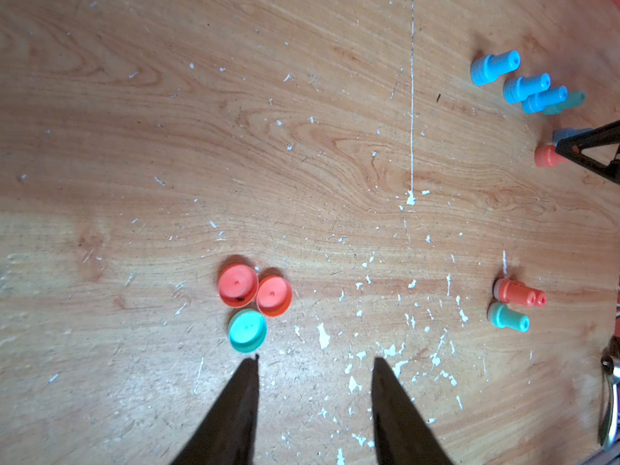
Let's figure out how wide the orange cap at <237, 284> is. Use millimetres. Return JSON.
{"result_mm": 26}
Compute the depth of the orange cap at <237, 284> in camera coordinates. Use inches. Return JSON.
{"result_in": 7.6}
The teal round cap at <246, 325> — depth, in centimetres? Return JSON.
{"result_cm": 19.6}
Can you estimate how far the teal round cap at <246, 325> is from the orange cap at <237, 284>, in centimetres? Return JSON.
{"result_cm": 2.7}
